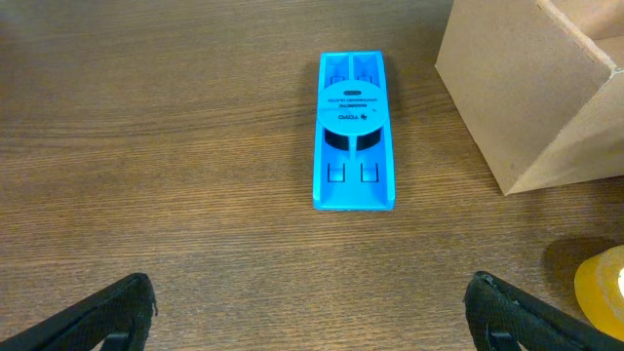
Prompt: Would moving the gripper 2.1 centimeters in its pointing direction leave it still before the tape roll at column 599, row 279? Answer in JSON.
Response: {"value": true}

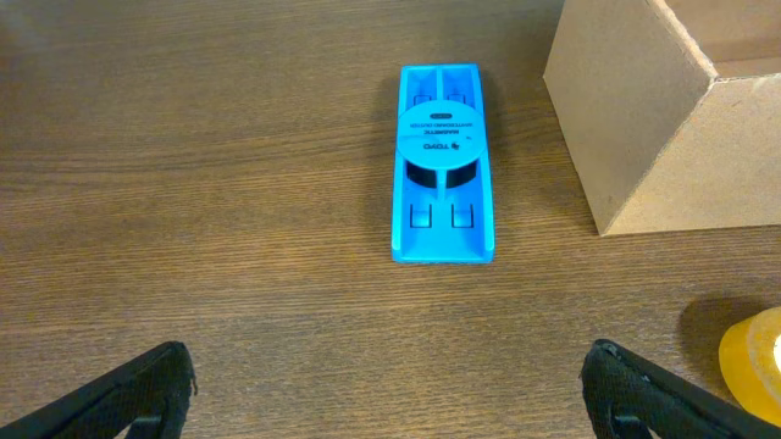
Prompt: Would moving the gripper 3 centimeters in its pointing direction leave it still before the tape roll at column 749, row 348? Answer in JSON.
Response: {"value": true}

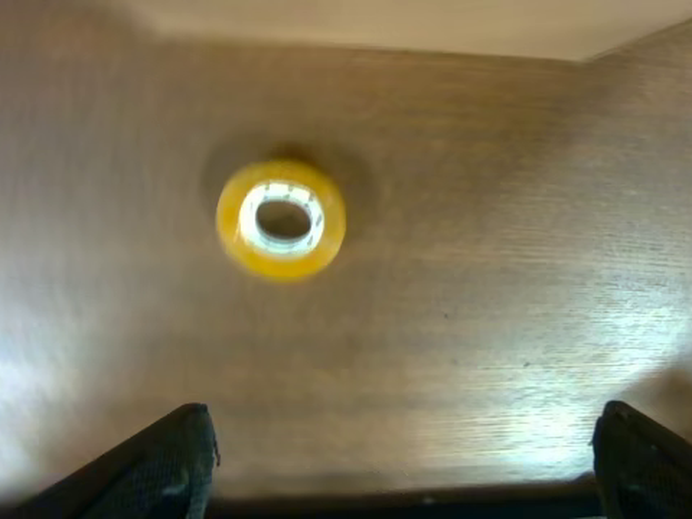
Prompt: Would moving the gripper 20 centimeters in its pointing direction leave it still before the tape roll at column 284, row 258? Answer in JSON.
Response: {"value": false}

